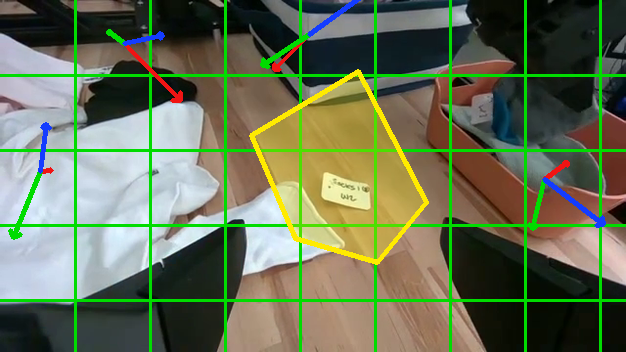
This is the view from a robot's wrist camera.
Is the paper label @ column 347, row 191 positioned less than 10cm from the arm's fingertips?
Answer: nope
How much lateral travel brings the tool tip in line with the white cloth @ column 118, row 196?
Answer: 18.7cm left
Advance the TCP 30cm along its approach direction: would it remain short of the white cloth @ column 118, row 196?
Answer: nope
